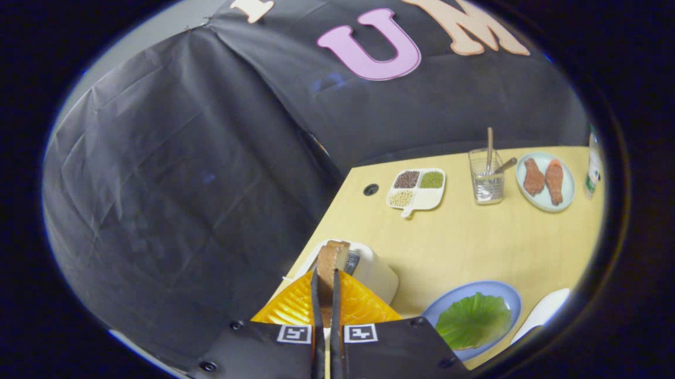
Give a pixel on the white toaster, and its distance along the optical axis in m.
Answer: (373,270), 0.240 m
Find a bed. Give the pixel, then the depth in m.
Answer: Not visible.
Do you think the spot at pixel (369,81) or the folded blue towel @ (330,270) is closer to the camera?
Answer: Folded blue towel not found.
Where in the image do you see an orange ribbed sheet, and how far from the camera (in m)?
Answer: (359,306), 0.088 m
